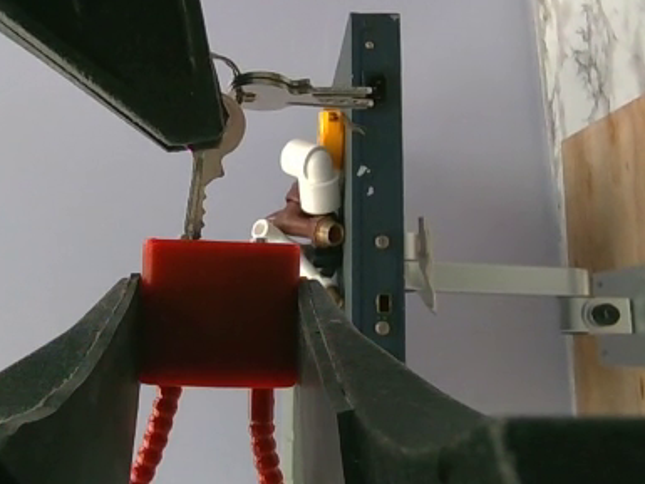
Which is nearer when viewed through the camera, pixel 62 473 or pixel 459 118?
pixel 62 473

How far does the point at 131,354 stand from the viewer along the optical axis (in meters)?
0.119

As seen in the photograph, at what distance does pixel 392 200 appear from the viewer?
54.7cm

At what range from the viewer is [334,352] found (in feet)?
0.330

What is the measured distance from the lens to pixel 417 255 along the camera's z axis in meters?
0.649

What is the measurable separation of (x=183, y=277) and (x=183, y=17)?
0.053 meters

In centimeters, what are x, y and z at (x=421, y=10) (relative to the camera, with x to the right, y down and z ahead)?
(13.9, -32.8, 93.5)

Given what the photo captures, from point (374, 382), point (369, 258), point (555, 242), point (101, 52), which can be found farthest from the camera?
point (555, 242)

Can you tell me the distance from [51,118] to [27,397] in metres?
0.799

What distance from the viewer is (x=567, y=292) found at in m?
0.695

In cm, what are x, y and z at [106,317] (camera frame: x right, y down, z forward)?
(-3.8, 1.3, 11.4)

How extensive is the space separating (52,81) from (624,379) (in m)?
0.746

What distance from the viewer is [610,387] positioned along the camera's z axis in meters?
0.739

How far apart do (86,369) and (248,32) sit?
0.851 meters

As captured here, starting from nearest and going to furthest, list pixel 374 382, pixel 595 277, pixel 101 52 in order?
1. pixel 374 382
2. pixel 101 52
3. pixel 595 277

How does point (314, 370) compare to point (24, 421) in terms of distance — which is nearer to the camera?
point (24, 421)

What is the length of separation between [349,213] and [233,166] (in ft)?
1.049

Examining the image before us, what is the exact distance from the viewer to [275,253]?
5.38 inches

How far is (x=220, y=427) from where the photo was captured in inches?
30.10

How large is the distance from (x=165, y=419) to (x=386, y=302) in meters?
0.405

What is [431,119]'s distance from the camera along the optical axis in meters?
0.901

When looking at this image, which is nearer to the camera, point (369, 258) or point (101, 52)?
point (101, 52)

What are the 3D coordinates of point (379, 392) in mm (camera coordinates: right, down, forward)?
(7, 19, 86)
